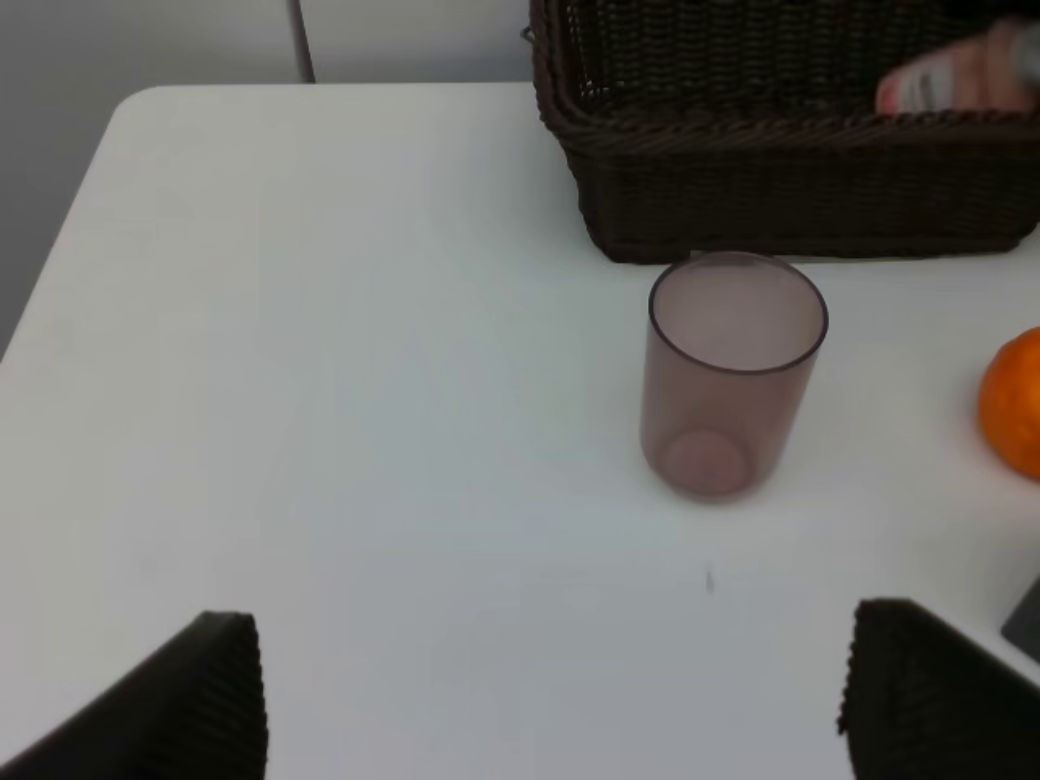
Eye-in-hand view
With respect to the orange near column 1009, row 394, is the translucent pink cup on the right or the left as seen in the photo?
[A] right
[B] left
B

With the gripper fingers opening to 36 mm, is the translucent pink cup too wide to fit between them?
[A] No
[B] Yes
B

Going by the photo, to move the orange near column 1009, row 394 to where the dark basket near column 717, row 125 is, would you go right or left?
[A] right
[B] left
B

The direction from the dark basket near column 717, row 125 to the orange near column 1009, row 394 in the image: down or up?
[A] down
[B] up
A

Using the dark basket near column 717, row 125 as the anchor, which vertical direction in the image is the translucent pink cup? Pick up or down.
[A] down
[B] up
A

